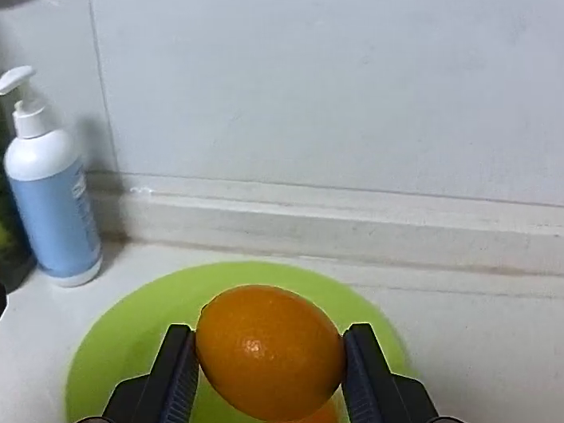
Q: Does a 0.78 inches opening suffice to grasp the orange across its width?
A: No.
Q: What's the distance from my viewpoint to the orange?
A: About 4.1 inches.
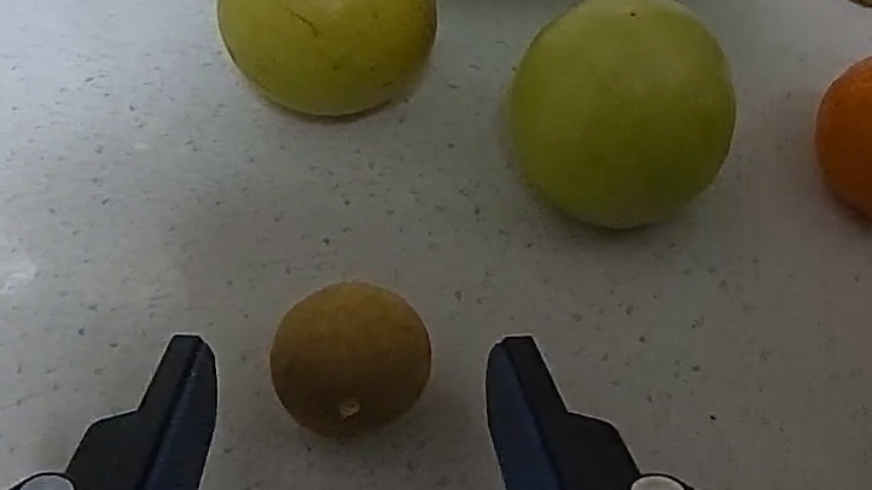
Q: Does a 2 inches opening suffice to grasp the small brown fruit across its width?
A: Yes.
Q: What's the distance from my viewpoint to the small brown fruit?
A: About 4.6 inches.
